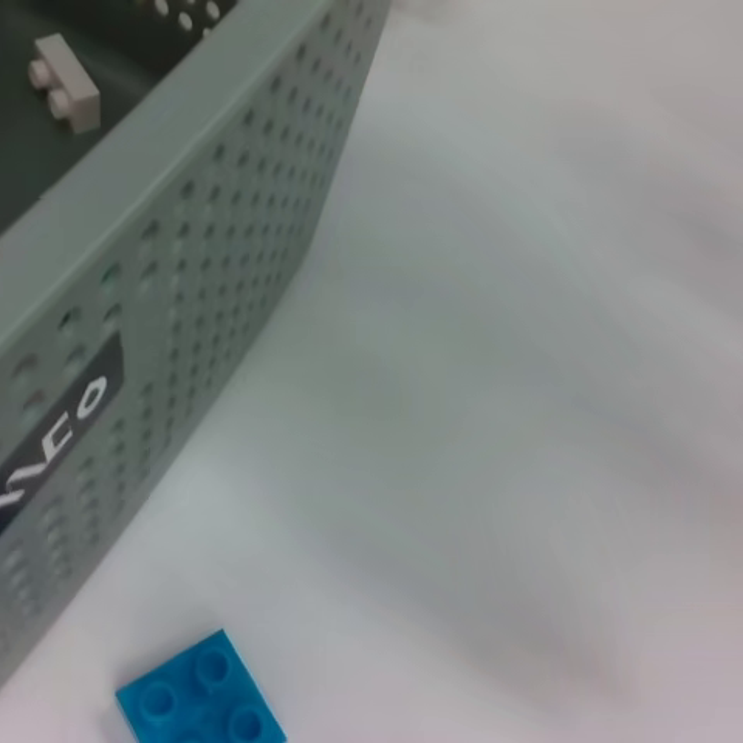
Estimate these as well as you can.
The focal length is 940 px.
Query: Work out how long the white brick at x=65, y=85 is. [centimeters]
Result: 3.5 centimetres
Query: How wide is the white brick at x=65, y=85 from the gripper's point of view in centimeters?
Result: 1.6 centimetres
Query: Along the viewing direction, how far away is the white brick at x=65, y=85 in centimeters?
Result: 31.4 centimetres
